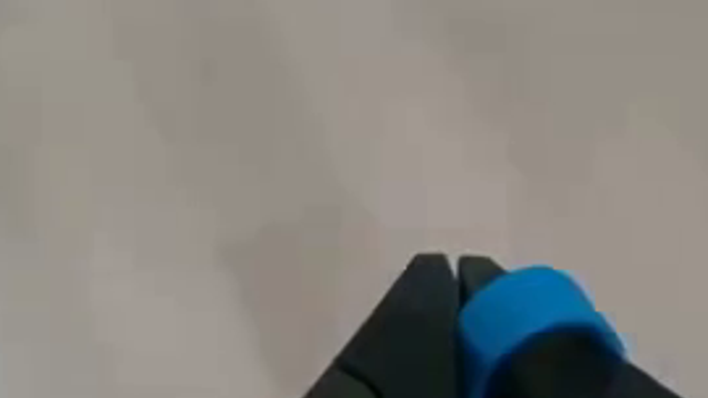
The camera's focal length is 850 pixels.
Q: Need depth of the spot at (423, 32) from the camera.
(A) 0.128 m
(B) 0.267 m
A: B
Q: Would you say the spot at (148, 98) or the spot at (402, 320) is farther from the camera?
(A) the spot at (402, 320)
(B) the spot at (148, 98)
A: B
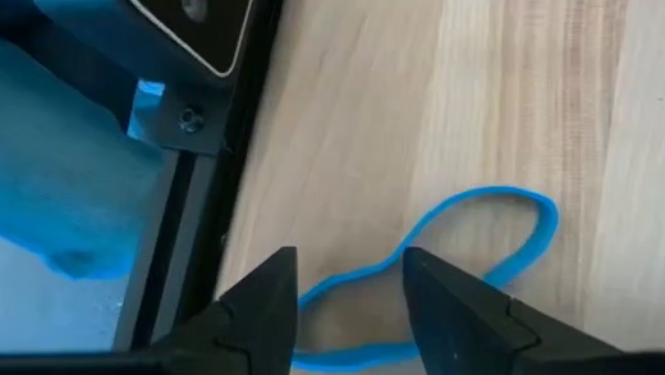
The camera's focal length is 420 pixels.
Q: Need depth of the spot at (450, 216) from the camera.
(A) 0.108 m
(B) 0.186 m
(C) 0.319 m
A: A
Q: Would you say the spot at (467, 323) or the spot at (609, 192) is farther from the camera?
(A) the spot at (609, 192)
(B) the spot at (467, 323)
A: A
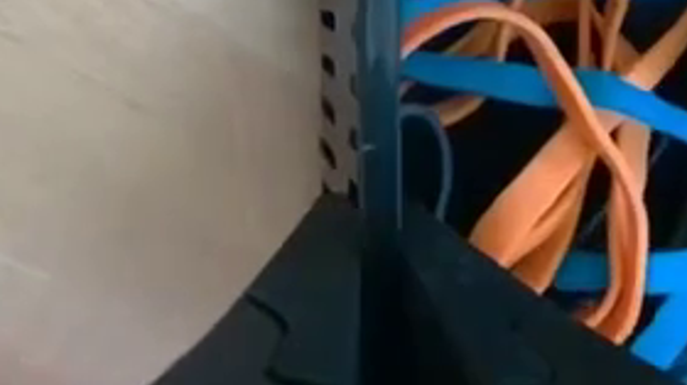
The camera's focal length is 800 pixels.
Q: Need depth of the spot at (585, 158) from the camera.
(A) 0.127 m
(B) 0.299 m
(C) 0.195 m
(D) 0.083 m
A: A
